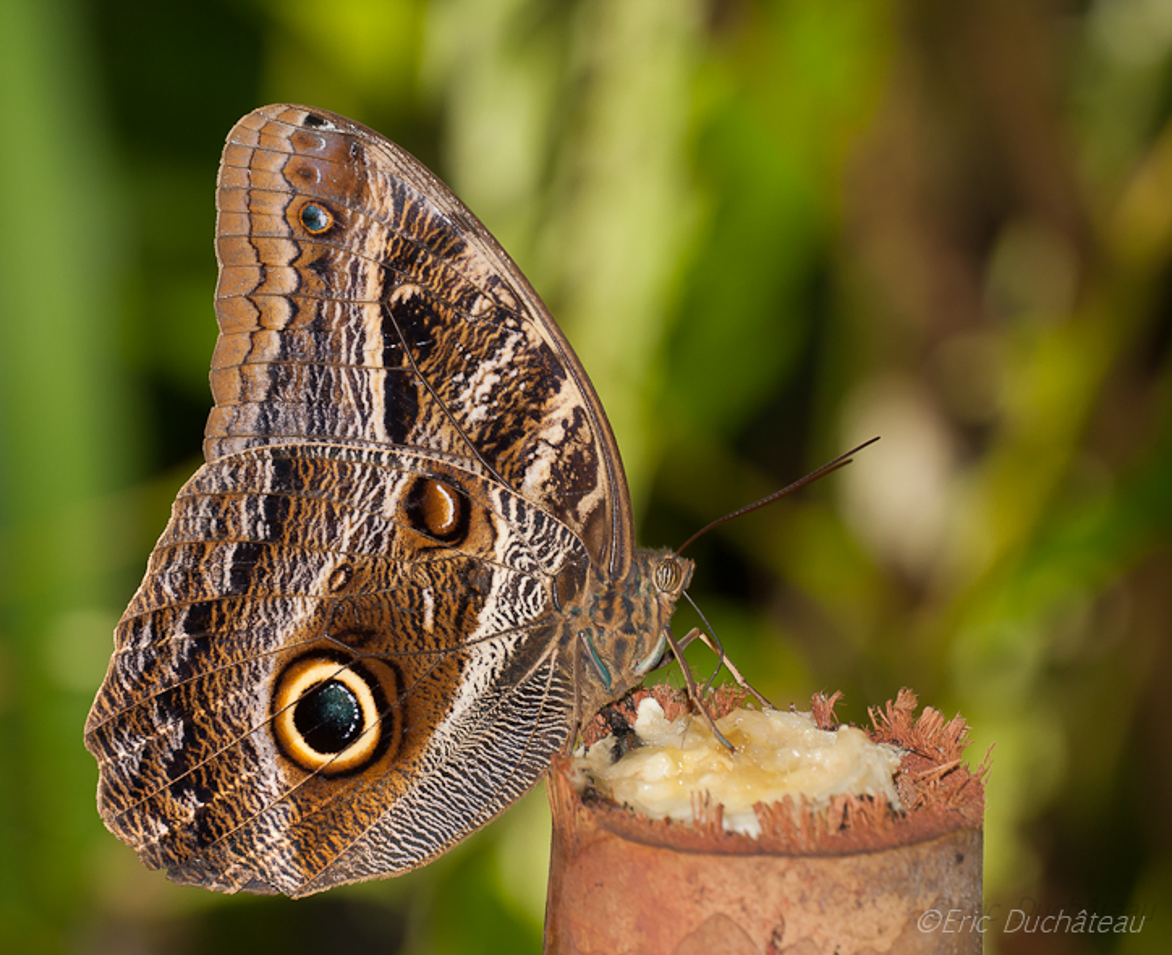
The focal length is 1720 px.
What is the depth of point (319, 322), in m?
0.225
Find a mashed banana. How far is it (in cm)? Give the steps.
Pixel: (738, 772)
Edges: (580, 766), (897, 763)
Apparent size = sqrt((897 - 580)**2 + (766 - 763)**2) = 317 px
Physical size ~ 3.4 cm
Distance = focal length * physical size / apparent size = 1720 * 3.4 / 317 = 18.4 cm
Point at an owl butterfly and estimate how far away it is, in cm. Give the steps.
Pixel: (371, 539)
Edges: (319, 889), (416, 164)
Apparent size = sqrt((416 - 319)**2 + (889 - 164)**2) = 731 px
Physical size ~ 9.6 cm
Distance = focal length * physical size / apparent size = 1720 * 9.6 / 731 = 22.6 cm
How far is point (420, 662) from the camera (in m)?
0.227
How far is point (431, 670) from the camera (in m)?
0.227
